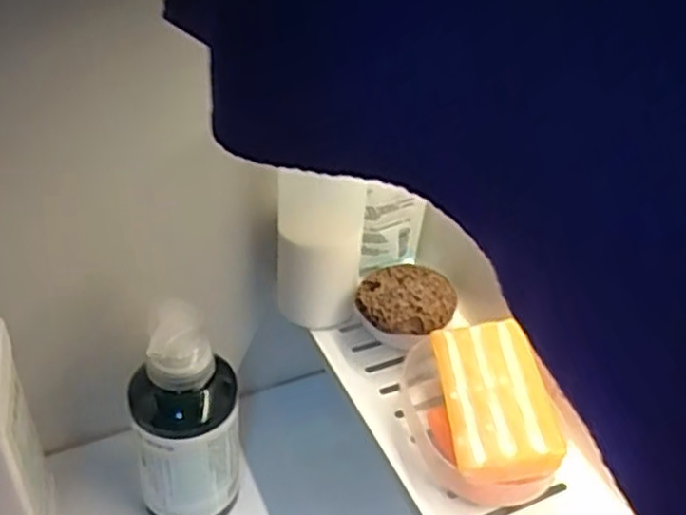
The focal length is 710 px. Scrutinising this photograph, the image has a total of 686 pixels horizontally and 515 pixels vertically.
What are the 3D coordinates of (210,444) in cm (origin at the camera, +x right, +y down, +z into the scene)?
(-8.8, 12.3, 47.2)

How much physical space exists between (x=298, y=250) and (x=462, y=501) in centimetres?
19.8

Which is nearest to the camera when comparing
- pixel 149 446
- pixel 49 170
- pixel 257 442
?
pixel 149 446

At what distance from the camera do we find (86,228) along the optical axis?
594 mm

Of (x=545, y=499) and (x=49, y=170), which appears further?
(x=49, y=170)

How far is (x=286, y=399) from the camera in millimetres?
633

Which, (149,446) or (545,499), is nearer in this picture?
(545,499)

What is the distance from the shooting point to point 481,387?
437mm

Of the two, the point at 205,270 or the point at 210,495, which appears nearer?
the point at 210,495

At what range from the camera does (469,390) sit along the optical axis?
435mm

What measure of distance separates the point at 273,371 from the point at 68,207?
0.711 feet

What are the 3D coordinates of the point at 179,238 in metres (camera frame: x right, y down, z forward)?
(-0.136, -0.015, 0.592)

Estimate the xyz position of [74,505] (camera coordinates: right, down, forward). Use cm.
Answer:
(-19.3, 17.9, 51.4)

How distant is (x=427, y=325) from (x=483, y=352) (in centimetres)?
4.7

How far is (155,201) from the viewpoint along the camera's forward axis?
0.56 m

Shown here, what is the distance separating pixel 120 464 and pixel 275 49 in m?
0.40

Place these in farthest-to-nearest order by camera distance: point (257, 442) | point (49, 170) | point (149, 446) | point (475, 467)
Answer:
1. point (257, 442)
2. point (49, 170)
3. point (149, 446)
4. point (475, 467)

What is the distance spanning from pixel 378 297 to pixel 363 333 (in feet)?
0.16

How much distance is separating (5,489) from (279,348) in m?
0.25

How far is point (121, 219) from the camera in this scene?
0.58 metres

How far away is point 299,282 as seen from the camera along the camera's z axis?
519mm

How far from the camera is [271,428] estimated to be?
61.2cm

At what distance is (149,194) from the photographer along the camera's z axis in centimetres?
55.5
